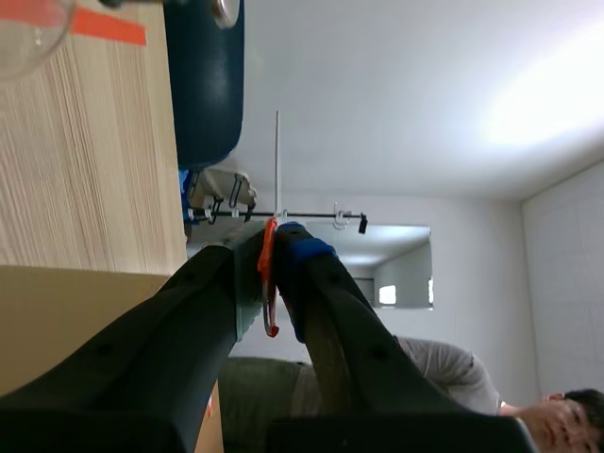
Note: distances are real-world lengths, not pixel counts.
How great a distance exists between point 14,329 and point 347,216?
1.757 metres

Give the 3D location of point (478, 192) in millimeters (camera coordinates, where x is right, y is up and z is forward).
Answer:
(1097, 201, 2369)

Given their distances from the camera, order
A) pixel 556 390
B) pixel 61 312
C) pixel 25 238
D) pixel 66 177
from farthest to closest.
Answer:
pixel 556 390 > pixel 66 177 > pixel 25 238 > pixel 61 312

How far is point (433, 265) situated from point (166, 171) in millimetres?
2226

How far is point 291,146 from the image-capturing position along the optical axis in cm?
188.2

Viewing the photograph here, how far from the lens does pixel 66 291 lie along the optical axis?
7.56 inches

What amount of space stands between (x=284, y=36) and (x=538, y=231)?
199.7 cm

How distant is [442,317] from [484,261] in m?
0.465

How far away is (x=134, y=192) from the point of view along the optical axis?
1.256 ft

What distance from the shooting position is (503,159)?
191.1 centimetres

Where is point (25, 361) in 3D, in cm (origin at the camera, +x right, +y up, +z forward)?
(-11.2, -5.5, 14.4)

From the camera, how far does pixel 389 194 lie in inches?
97.62

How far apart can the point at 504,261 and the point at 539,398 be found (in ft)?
2.775

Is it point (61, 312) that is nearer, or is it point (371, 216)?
point (61, 312)

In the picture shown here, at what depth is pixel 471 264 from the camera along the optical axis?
94.98 inches

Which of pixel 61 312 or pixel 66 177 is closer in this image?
pixel 61 312

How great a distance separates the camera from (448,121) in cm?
159.8

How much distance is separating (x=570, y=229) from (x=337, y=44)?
1.715 meters

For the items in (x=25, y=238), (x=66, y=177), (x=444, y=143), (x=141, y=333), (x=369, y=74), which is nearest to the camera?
(x=141, y=333)

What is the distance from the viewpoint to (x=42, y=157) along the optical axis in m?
0.248

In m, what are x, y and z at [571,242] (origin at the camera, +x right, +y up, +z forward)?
(1.461, -0.099, 2.020)

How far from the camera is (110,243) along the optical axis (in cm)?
34.1

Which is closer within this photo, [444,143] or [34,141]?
[34,141]
